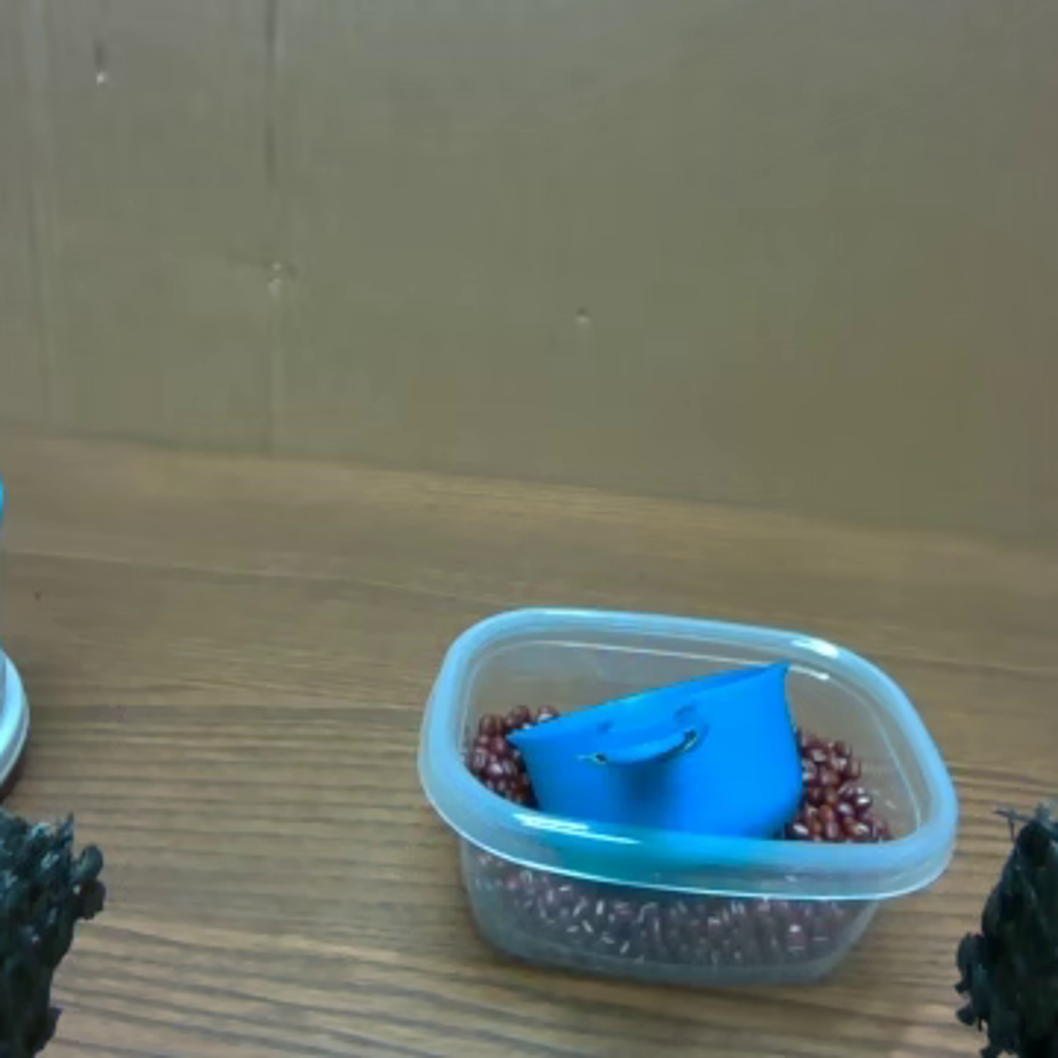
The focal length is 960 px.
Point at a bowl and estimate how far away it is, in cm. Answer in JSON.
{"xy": [650, 906], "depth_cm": 26.9}
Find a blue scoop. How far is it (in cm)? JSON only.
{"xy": [671, 759], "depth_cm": 26.1}
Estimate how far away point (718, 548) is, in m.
0.577
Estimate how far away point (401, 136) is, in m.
0.547
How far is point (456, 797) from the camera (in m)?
0.262
